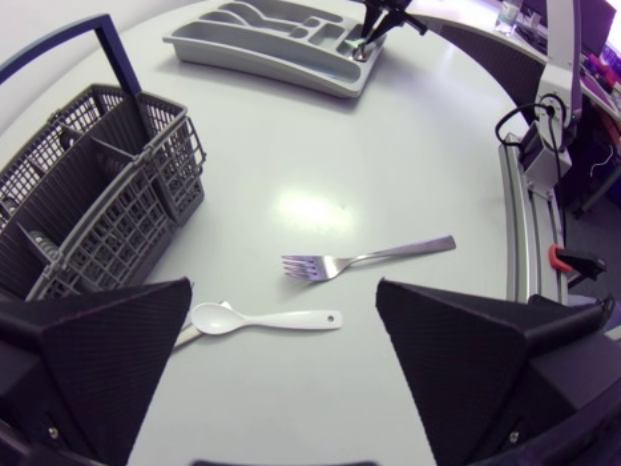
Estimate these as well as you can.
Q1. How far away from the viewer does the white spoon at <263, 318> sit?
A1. 252 mm.

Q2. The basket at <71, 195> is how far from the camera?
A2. 201 mm.

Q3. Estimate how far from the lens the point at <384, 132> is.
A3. 397 mm.

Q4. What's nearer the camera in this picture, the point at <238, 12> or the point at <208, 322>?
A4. The point at <208, 322>.

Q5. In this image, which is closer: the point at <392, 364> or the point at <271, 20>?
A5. The point at <392, 364>.

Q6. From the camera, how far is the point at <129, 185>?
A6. 184 mm.

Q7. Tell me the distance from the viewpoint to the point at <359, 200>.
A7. 333 mm.

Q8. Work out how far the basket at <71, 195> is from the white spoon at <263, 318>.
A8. 204 mm.

